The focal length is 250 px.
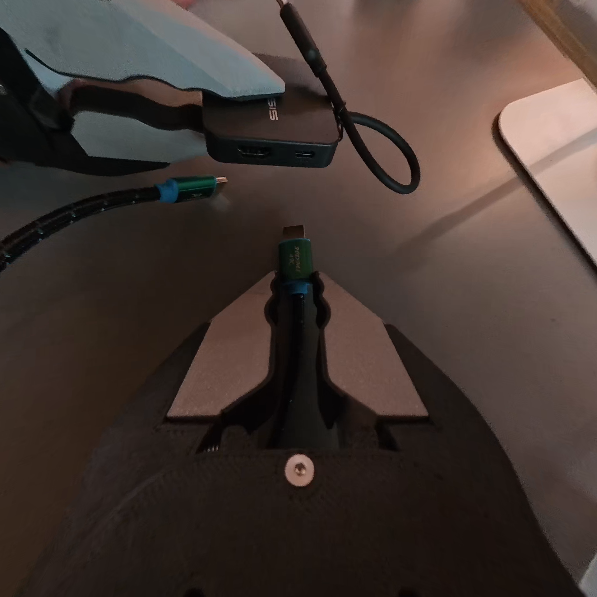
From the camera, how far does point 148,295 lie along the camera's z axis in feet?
0.49

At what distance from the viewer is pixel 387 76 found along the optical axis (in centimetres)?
20.3

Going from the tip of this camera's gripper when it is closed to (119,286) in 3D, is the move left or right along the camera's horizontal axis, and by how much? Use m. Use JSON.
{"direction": "left", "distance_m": 0.107}

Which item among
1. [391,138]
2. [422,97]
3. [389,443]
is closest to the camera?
[389,443]

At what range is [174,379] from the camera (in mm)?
73

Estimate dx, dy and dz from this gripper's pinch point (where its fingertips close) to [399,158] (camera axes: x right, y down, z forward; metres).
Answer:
(0.075, -0.089, 0.032)

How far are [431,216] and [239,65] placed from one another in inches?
5.60

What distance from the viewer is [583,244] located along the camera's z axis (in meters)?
0.17

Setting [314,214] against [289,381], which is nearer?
[289,381]

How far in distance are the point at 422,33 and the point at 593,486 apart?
0.35 meters

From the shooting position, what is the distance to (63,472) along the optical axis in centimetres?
12.6

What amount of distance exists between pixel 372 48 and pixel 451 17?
0.09 metres

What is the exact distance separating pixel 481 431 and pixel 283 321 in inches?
4.23

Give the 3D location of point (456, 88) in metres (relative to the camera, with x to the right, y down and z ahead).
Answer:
(0.129, -0.171, 0.204)

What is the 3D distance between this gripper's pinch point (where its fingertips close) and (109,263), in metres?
0.12

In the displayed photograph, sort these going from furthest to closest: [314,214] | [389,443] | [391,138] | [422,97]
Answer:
[422,97], [314,214], [391,138], [389,443]

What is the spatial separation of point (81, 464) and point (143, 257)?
4.50 inches

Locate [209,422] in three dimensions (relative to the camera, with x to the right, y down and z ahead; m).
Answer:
(-0.022, 0.031, 0.062)

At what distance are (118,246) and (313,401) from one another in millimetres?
152

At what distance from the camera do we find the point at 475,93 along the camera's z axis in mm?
204

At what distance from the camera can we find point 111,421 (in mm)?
133

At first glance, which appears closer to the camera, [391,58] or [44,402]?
[44,402]

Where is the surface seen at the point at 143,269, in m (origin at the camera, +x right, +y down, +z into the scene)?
(-0.096, -0.018, 0.154)

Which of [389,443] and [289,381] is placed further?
[289,381]

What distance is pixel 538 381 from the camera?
150 mm

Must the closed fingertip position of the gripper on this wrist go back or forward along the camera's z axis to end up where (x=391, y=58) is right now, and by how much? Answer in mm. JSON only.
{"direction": "forward", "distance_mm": 55}

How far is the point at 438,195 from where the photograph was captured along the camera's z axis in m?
0.18
